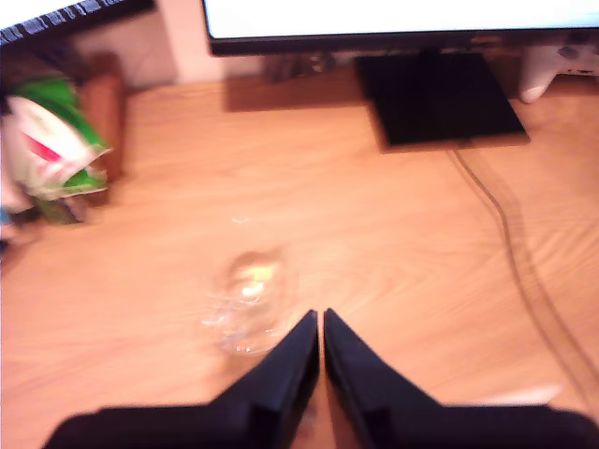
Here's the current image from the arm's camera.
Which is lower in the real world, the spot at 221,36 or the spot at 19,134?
The spot at 19,134 is lower.

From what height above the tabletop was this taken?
The camera is at 0.349 meters.

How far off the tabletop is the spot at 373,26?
It's 0.127 meters up.

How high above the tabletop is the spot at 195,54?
Its height is 0.037 meters.

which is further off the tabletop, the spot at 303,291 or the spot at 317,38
The spot at 317,38 is higher.

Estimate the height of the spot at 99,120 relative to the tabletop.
It's 0.052 meters up.

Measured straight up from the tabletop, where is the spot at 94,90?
It's 0.052 meters up.

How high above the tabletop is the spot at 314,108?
Its height is 0.000 meters.

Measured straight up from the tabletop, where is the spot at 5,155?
Its height is 0.067 meters.

